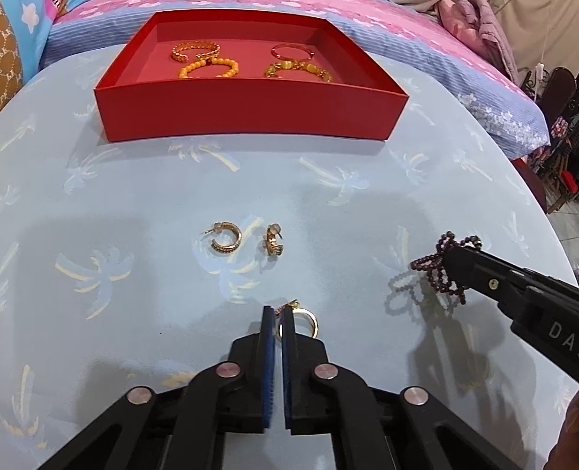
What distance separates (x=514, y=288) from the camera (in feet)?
0.314

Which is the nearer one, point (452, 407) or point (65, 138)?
point (452, 407)

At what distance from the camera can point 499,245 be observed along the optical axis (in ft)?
0.676

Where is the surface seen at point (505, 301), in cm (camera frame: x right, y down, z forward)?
(9.6, 2.9, 9.9)

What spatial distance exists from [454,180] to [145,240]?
262 mm

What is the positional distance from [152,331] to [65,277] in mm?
63

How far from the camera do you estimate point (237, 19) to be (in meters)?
0.309

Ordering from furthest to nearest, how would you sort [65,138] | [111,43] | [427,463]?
[111,43], [65,138], [427,463]

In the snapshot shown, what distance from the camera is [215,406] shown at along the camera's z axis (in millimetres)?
63

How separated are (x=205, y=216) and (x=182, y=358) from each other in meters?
0.083

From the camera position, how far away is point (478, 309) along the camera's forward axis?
6.56 inches

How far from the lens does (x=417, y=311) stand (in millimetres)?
158

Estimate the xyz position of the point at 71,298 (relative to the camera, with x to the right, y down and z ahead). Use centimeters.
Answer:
(-11.7, 3.4, 12.0)

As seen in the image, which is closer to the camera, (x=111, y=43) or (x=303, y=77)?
(x=303, y=77)

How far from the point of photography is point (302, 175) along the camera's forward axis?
0.199 m

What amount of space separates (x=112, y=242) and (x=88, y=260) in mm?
18

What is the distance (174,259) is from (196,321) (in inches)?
1.46

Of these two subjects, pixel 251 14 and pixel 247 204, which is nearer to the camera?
pixel 247 204

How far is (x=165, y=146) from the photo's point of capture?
19.2 cm

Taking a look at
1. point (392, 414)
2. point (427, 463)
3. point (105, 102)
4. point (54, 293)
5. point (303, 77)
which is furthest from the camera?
point (303, 77)

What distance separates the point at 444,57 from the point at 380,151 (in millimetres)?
443

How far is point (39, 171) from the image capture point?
158 millimetres

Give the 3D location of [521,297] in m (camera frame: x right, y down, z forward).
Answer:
(0.091, 0.024, 0.084)
